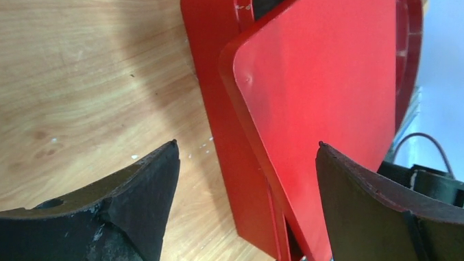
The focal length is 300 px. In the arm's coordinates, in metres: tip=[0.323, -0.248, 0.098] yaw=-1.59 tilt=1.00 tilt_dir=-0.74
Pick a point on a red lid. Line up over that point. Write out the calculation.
Red lid: pixel (308, 65)
Where the gripper would land: (157, 118)
Error right in the picture ≈ 0.068 m
Error up in the picture ≈ 0.039 m
Picture right, in the arm's axes = (cos(yaw), sin(yaw)) = (cos(-1.59), sin(-1.59)) = (-0.019, -1.000)
Picture up, in the arm's axes = (-sin(yaw), cos(yaw)) = (1.000, -0.019)
Move = error right · picture right + error up · picture up = 0.068 · (-0.019, -1.000) + 0.039 · (1.000, -0.019) = (0.038, -0.069) m
Target = tip + move = (0.323, -0.248) + (0.038, -0.069) = (0.361, -0.317) m
Distance to move = √(0.038² + (-0.069)²) = 0.079 m
Lined up before moving (within 0.02 m)? 0.079 ≥ 0.02, so no
